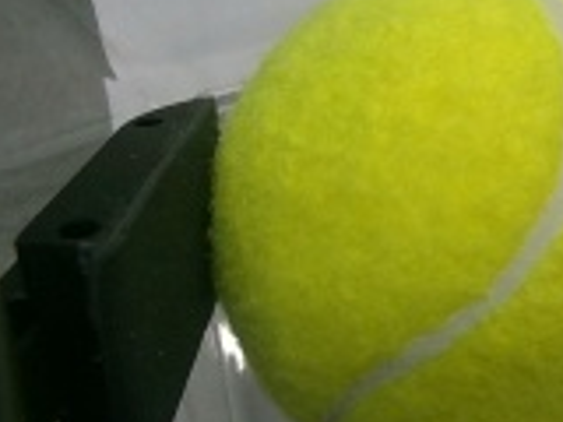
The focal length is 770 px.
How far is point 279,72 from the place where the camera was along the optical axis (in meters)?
0.10

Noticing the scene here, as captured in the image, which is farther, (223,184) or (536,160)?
(223,184)

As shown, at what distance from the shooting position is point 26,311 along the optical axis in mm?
83

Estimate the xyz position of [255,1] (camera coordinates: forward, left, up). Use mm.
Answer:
(164, 5, 44)

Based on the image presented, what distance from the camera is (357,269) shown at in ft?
0.27

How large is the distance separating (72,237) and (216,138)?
3.0 centimetres

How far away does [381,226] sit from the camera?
0.08 m

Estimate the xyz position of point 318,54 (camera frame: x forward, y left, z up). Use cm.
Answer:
(9.2, -0.5, 1.9)

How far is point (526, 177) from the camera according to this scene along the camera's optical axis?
0.249 ft

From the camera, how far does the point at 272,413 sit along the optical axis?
0.456ft

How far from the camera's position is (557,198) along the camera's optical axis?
7.5 cm

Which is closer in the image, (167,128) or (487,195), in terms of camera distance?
(487,195)

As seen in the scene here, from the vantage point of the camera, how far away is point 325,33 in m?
0.09

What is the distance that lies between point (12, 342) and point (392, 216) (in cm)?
3.8

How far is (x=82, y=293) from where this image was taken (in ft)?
0.26

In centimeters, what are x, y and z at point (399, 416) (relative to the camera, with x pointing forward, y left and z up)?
(8.4, -1.3, -2.3)

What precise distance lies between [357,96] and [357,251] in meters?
0.02

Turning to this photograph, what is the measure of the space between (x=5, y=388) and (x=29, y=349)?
1.2 centimetres

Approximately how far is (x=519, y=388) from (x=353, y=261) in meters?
0.02

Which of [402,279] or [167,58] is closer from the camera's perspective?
[402,279]

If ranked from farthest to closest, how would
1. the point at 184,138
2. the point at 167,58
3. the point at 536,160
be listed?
the point at 167,58, the point at 184,138, the point at 536,160

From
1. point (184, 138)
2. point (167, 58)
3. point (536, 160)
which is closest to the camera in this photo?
point (536, 160)
